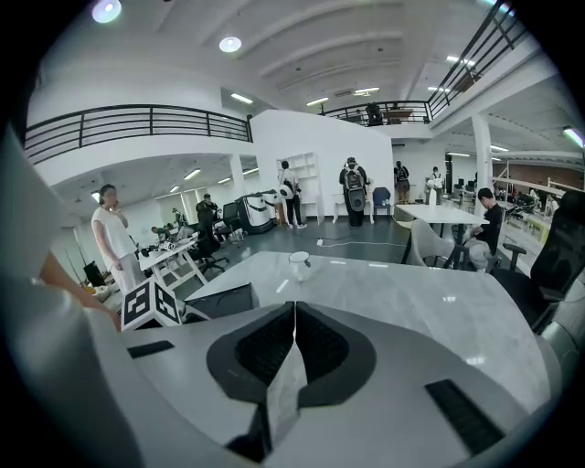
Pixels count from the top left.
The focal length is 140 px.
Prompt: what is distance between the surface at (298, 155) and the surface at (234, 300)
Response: About 399.1 centimeters.

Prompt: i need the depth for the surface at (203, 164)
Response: 390.2 centimeters from the camera.

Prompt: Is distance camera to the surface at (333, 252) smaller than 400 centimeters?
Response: Yes

